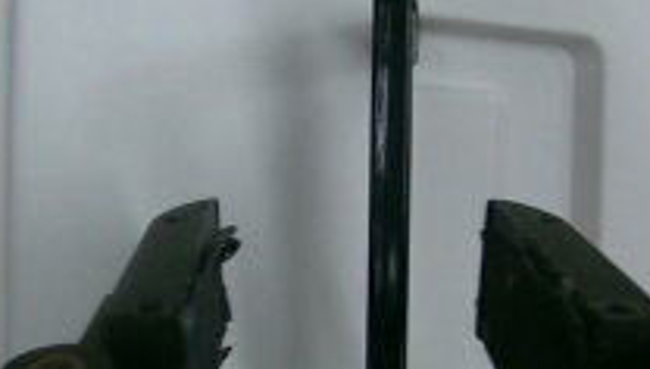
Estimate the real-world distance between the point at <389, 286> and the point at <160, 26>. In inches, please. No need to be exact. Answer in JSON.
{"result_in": 3}
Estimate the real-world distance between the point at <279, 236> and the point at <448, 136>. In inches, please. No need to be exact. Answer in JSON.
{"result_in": 2}
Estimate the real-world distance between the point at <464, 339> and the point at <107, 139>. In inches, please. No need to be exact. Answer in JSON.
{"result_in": 4}
